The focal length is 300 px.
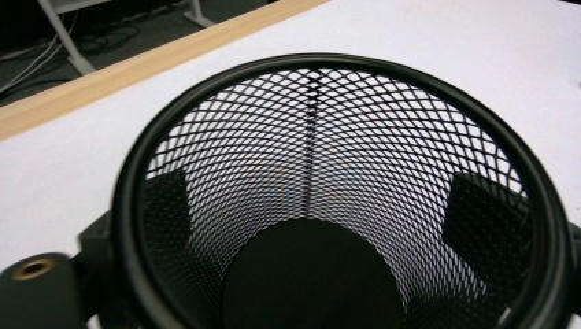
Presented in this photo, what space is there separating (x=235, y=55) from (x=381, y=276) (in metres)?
0.25

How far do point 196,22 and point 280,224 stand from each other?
190.0cm

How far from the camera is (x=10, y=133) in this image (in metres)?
0.23

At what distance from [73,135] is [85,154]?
2.7cm

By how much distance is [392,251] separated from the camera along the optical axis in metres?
0.14

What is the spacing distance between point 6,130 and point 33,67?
67.93 inches

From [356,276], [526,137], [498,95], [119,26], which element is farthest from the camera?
[119,26]

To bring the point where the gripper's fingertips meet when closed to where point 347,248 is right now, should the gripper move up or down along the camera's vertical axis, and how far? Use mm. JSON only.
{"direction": "down", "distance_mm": 35}

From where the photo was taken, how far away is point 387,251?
14.2cm

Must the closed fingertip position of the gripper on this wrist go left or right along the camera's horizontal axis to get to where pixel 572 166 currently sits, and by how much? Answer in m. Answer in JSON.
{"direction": "right", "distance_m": 0.174}

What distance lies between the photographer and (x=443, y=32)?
32.5cm

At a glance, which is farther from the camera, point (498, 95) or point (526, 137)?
point (498, 95)

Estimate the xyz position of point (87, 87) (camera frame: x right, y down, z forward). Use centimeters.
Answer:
(-18.4, -7.0, 26.6)

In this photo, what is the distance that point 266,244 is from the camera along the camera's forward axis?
0.496 ft

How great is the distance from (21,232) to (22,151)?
0.07m

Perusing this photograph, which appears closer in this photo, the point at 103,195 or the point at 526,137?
the point at 103,195

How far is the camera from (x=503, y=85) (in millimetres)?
255

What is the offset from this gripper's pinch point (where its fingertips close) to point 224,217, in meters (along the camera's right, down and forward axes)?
(-0.038, 0.015, 0.014)

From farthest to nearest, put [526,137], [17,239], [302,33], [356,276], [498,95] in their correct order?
[302,33]
[498,95]
[526,137]
[17,239]
[356,276]

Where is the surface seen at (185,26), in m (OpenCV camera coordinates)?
(-0.626, -0.823, 1.763)

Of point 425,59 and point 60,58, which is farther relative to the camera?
point 60,58

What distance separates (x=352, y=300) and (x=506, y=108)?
20.8cm

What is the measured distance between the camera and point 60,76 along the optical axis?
1439mm

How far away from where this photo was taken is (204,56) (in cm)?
29.7

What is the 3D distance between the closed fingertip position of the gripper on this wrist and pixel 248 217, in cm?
4.5

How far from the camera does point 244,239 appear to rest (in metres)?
0.15

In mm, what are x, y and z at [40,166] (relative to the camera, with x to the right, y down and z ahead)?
(-172, 1, 202)
